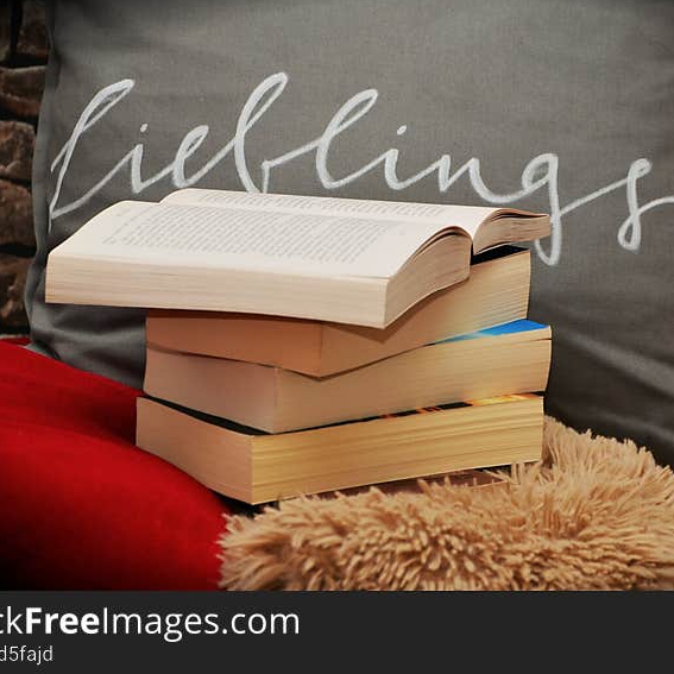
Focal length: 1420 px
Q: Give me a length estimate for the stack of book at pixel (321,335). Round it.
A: Roughly 25 cm.
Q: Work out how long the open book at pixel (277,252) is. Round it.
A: Roughly 23 cm.
